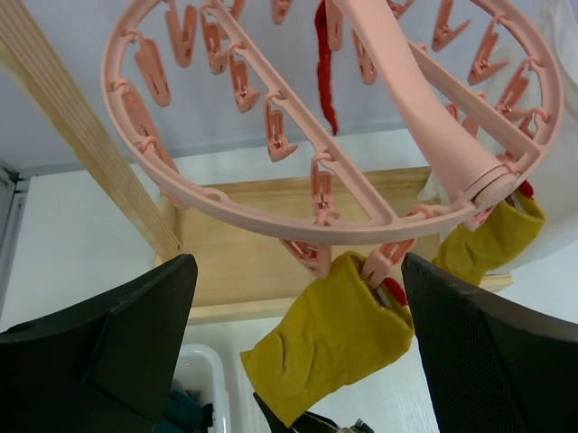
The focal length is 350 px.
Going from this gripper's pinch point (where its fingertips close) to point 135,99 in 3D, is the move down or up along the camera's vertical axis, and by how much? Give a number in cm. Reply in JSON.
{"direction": "up", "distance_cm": 10.1}

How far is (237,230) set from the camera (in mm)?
645

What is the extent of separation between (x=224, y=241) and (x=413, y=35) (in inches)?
19.21

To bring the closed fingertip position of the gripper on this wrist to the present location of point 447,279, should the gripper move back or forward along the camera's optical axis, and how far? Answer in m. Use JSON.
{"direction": "back", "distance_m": 0.040}

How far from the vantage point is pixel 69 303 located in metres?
0.584

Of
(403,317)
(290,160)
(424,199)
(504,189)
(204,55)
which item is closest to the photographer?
(504,189)

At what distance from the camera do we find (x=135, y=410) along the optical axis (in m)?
0.098

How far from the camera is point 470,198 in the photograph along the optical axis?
198mm

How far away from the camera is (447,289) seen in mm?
102

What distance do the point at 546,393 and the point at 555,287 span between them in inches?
27.08

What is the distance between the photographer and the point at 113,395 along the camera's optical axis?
0.087 meters

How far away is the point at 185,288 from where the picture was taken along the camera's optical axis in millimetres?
137

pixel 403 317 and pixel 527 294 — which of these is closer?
pixel 403 317

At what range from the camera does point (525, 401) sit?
66mm

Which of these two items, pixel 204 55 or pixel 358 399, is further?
pixel 204 55

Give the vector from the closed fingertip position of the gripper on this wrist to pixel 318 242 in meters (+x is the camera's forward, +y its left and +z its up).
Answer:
(0.046, -0.013, 0.005)

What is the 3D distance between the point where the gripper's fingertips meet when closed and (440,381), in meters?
0.068

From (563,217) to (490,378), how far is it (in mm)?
371

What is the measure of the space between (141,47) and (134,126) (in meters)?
0.094

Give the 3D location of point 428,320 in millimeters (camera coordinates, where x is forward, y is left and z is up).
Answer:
(118, -45, -35)

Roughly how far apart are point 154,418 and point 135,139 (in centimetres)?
16.1

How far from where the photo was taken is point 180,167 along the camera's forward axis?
71.9 centimetres

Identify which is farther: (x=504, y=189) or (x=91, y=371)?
(x=504, y=189)

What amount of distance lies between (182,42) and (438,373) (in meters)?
0.348

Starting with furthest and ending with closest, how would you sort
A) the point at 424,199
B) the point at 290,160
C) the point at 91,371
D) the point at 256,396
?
the point at 290,160
the point at 424,199
the point at 256,396
the point at 91,371

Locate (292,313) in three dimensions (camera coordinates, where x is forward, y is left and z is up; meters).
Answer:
(0.291, 0.001, -0.079)

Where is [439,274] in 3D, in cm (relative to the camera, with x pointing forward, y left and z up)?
(11.3, -4.7, -1.9)
